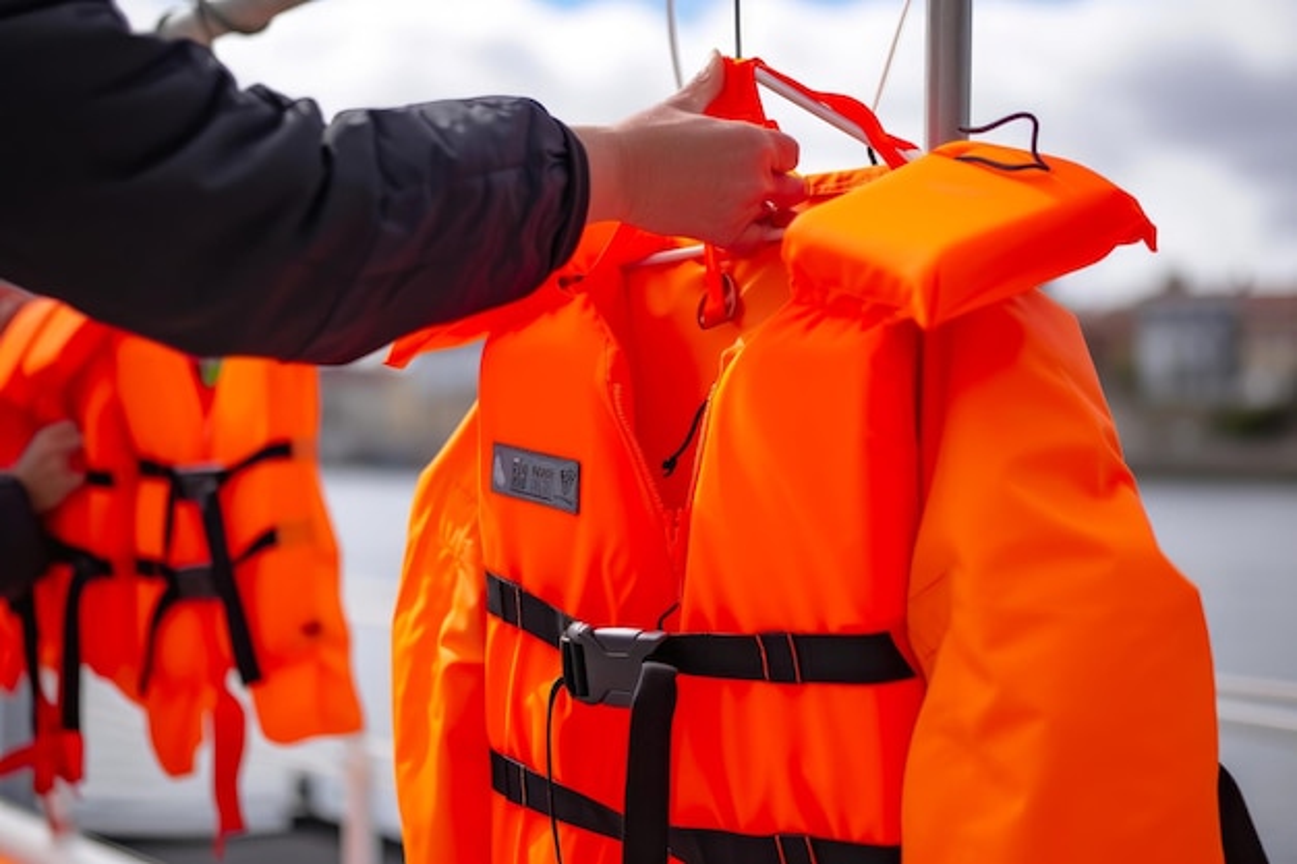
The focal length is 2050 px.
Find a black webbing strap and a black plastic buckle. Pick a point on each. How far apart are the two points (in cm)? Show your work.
Black webbing strap: pixel (724, 649), depth ~ 141.8 cm
Black plastic buckle: pixel (606, 661), depth ~ 146.1 cm
Difference in the image plane ~ 8.4 cm
Depth difference = 146.1 - 141.8 = 4.3 cm
Total distance = sqrt(difference in the image plane**2 + depth difference**2) = sqrt(8.4**2 + 4.3**2) = 9.4 cm
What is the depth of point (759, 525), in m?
1.393
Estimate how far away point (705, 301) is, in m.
1.561
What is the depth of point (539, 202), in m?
1.326
